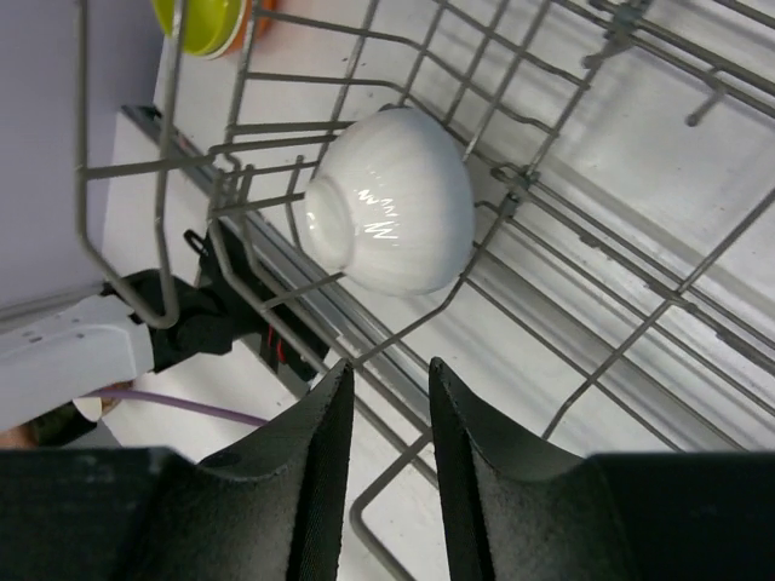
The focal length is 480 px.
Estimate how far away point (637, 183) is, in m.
0.282
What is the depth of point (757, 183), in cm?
24.9
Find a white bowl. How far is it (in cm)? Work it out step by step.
Location: (389, 200)
Endpoints: (356, 281), (438, 124)
Apparent size = sqrt((438 - 356)**2 + (281 - 124)**2) = 177 px
Physical size ~ 10.1 cm
Depth = focal length * physical size / apparent size = 480 * 10.1 / 177 = 27.4 cm
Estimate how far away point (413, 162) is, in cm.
25.3
